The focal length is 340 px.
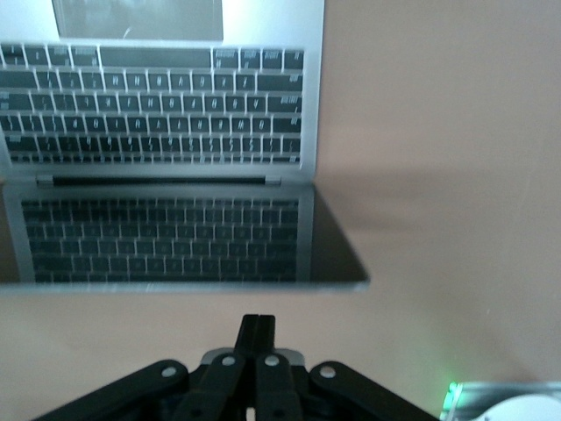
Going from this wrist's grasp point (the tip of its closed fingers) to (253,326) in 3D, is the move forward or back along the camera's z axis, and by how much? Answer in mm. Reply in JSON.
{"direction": "back", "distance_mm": 18}

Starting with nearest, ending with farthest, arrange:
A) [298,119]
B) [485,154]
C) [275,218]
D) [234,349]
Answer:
[234,349]
[275,218]
[298,119]
[485,154]

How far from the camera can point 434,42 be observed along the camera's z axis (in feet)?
1.000

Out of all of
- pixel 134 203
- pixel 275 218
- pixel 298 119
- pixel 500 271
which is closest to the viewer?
pixel 275 218

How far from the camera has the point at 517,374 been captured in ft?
1.514

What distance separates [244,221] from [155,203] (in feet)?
0.291

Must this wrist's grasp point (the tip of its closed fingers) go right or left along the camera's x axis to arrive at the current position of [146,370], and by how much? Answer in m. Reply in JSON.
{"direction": "left", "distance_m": 0.034}

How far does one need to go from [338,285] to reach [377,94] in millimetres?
231

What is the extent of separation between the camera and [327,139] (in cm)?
33.3

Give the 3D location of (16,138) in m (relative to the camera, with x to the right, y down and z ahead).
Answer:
(-0.250, -0.069, 0.315)

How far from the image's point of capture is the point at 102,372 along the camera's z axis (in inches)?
16.93

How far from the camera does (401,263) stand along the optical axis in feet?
1.275

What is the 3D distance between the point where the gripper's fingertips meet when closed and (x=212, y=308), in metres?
0.253

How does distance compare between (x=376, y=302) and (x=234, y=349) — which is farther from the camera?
(x=376, y=302)

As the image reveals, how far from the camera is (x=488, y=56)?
0.311 metres

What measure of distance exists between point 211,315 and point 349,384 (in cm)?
32.7

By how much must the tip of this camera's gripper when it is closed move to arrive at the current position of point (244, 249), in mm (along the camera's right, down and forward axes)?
(-13, -36, 47)

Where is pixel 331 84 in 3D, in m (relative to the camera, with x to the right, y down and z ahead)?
(0.046, -0.118, 0.314)

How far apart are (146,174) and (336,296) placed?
0.251 meters

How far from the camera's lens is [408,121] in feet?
1.081

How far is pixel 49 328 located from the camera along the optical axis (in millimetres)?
401

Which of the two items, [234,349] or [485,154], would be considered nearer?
[234,349]

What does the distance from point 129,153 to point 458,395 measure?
0.525 meters

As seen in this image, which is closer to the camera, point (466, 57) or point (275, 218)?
point (275, 218)

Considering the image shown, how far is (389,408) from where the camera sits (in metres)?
0.092

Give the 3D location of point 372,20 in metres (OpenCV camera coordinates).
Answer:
(0.079, -0.168, 0.296)

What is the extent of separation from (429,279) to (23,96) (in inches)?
17.93
